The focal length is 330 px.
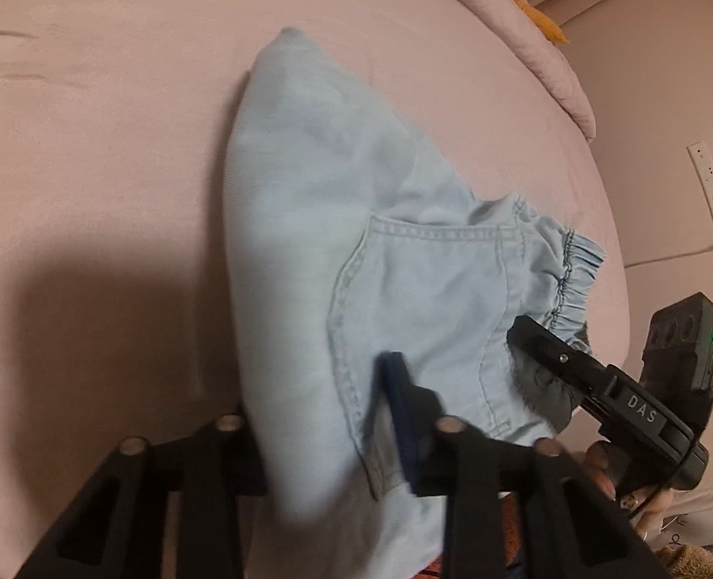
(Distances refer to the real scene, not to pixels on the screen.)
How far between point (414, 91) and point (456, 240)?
119mm

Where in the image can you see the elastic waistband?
(574,272)

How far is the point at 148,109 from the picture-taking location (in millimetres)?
96

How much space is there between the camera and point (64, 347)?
71 mm

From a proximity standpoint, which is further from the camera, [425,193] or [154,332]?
[425,193]

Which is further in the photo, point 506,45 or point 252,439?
point 506,45

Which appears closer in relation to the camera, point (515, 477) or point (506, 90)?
point (515, 477)

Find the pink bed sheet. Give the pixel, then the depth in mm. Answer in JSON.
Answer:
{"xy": [76, 170], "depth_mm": 79}

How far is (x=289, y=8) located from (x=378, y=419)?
0.234 metres

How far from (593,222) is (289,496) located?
24.86 inches

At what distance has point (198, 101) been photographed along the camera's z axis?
0.359 ft

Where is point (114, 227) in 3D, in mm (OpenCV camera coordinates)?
(-81, -20, 87)

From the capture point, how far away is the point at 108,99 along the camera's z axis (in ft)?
0.281

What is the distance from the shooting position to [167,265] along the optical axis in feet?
0.319

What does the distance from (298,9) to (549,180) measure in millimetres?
340

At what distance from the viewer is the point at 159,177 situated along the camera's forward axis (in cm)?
9.8

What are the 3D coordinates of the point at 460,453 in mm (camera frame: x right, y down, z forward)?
(24, 38, 66)

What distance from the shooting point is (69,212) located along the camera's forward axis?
7.7 centimetres

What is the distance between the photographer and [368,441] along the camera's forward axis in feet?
0.350
